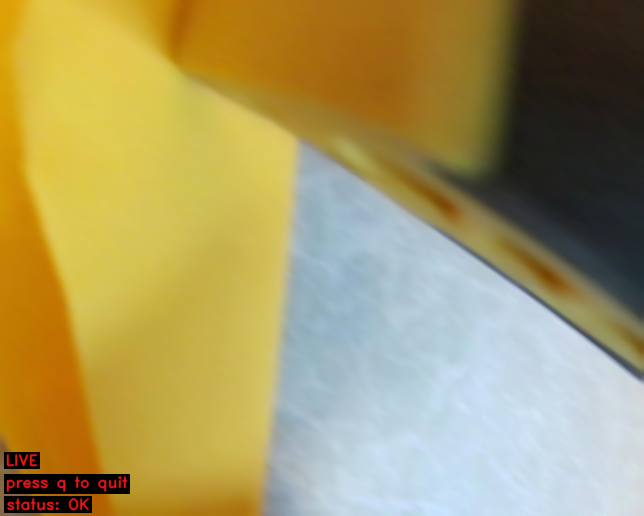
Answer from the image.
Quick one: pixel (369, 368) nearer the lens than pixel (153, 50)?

No.

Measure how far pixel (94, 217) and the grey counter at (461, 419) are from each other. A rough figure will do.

3 in.

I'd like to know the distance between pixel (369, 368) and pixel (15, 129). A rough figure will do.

3 in.

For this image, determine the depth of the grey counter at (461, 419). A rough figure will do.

5 in.

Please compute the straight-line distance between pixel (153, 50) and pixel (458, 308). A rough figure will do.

3 in.

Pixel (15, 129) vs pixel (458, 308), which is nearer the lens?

Pixel (15, 129).

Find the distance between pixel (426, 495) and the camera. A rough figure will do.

4 in.

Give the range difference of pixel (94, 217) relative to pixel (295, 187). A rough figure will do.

-1 in.

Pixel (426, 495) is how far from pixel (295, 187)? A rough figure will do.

3 in.

